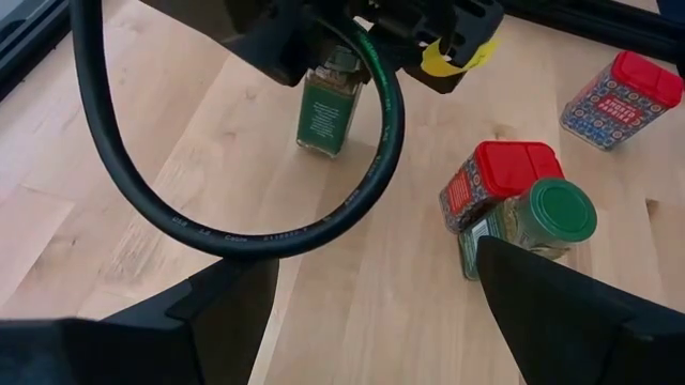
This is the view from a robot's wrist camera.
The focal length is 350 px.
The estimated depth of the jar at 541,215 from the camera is 209 mm.
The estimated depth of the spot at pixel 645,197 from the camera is 365 mm.
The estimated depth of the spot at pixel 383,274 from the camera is 286 mm.
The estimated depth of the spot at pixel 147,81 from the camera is 338 mm.
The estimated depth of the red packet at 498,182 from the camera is 245 mm.
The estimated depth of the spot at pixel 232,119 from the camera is 333 mm.
